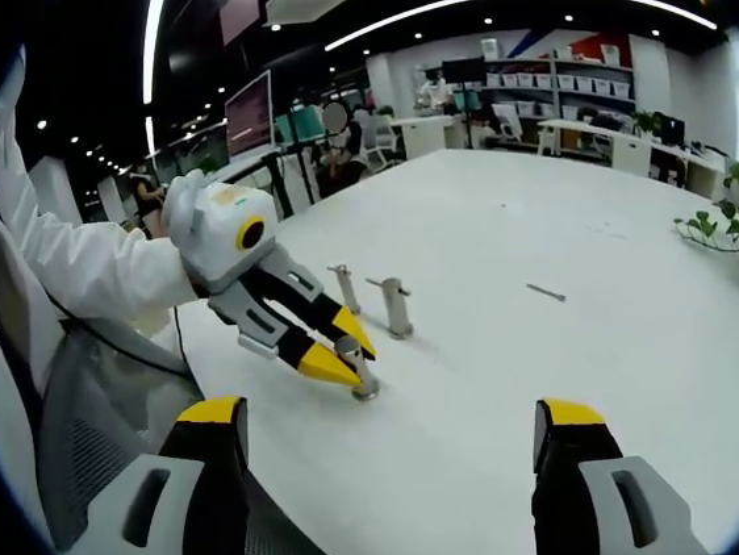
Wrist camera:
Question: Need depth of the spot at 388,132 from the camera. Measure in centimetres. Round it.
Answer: 350 centimetres

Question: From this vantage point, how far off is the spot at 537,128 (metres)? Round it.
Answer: 3.85 metres

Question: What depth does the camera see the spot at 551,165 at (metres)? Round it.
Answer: 0.73 metres

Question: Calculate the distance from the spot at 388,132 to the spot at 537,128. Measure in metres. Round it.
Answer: 2.85 metres

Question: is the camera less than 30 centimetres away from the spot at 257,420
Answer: Yes

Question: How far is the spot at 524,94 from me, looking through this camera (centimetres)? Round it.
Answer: 373 centimetres

